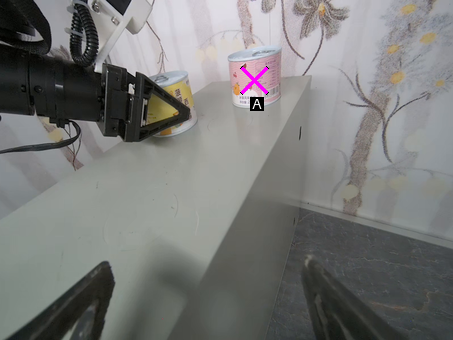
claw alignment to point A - 2.6 inches right, 2.5 inches up.
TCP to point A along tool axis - 8.5 inches.
